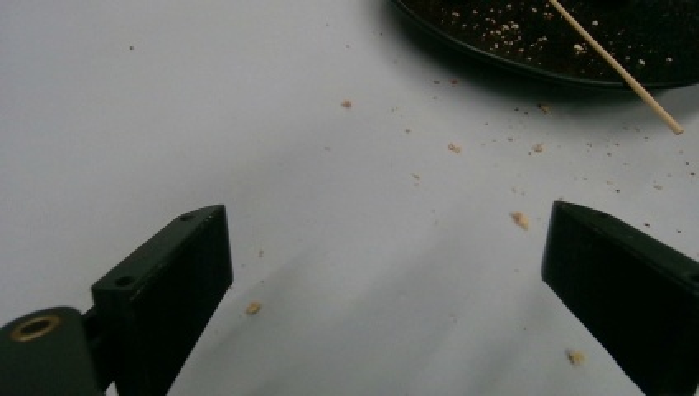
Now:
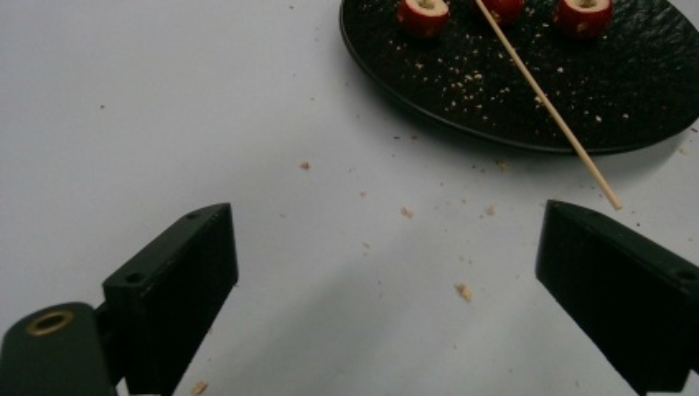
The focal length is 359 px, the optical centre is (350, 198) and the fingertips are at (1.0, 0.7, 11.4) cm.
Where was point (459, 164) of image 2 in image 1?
[501, 106]
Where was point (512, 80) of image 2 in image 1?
[549, 31]
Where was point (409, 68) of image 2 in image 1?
[447, 16]
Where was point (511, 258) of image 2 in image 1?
[564, 190]
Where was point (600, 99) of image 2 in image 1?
[639, 48]
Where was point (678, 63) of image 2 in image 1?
out of view
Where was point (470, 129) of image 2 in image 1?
[519, 63]
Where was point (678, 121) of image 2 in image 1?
out of view
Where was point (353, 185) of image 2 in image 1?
[397, 123]
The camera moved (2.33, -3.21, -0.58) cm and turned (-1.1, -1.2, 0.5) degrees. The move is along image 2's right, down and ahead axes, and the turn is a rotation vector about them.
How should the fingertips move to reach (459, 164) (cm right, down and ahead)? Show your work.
Match in image 1: (501, 106)
Lens distortion: small
Corrected for the turn = (501, 106) rotated by (1.1, 1.2, -0.5) degrees = (510, 96)
Disparity in y = 96 - 164 = -68 px
Pixels from centre = 96 - 198 = -102 px
Depth = (focal length * move down - pixels from centre * move ahead) / disparity = (359 * (-3.21) - (-102) * (-0.58)) / (-68) = (-1152.39 - 59.16) / (-68) = -1211.55 / (-68) = 17.8 cm
Right of the camera = (x - centre x) * depth / focal length = (459 - 350) * 17.8 / 359 = 5.4 cm
Down from the camera = (y - centre y) * depth / focal length = (164 - 198) * 17.8 / 359 = -1.7 cm
From the fingertips = (right, down, depth) - fingertips = (5.4, -1.7, 17.8) - (1.0, 0.7, 11.4) = (4.4, -2.4, 6.4) cm
Between the fingers? no
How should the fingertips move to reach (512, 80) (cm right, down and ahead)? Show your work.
Match in image 1: (549, 31)
Lens distortion: small
Corrected for the turn = (549, 31) rotated by (1.1, 1.2, -0.5) degrees = (559, 19)
Disparity in y = 19 - 80 = -61 px
Pixels from centre = 19 - 198 = -179 px
Depth = (focal length * move down - pixels from centre * move ahead) / disparity = (359 * (-3.21) - (-179) * (-0.58)) / (-61) = (-1152.39 - 103.82) / (-61) = -1256.21 / (-61) = 20.6 cm
Right of the camera = (x - centre x) * depth / focal length = (512 - 350) * 20.6 / 359 = 9.3 cm
Down from the camera = (y - centre y) * depth / focal length = (80 - 198) * 20.6 / 359 = -6.8 cm
From the fingertips = (right, down, depth) - fingertips = (9.3, -6.8, 20.6) - (1.0, 0.7, 11.4) = (8.3, -7.5, 9.2) cm
Between the fingers? no
